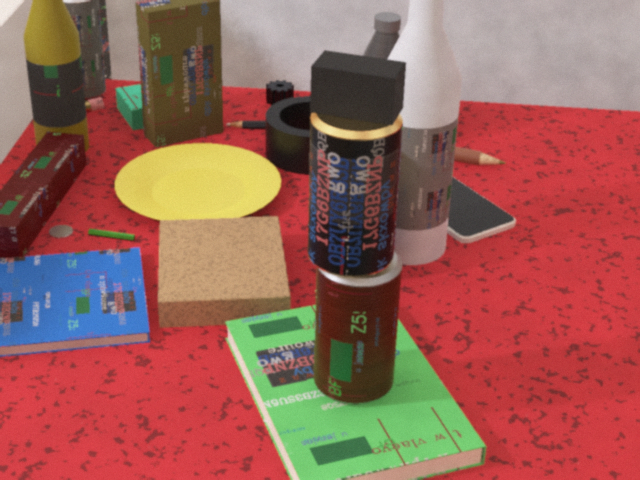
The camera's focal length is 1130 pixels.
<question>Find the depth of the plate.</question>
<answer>124.9 centimeters</answer>
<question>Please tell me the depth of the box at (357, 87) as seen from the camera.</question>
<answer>78.5 centimeters</answer>
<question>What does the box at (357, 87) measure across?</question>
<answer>4.5 centimeters</answer>
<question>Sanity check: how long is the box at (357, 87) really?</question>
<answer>6.5 centimeters</answer>
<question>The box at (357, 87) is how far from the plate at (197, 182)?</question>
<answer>49.3 centimeters</answer>
